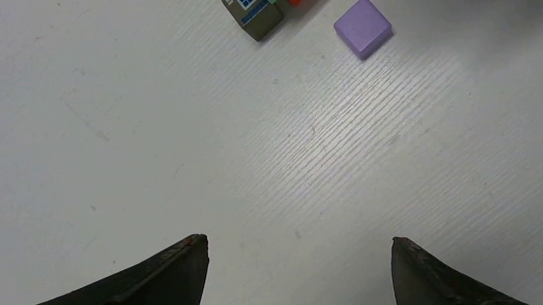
**If the brown cube at pixel (251, 10) and the plain purple cube at pixel (364, 28) were packed into a tray keeping their left-to-right order from the photo, which end would the brown cube at pixel (251, 10) go in, right or left?
A: left
B: right**
A

**Which side of centre, right or left, is the only one the plain purple cube at pixel (364, 28) is absent from?
A: left
B: right**
A

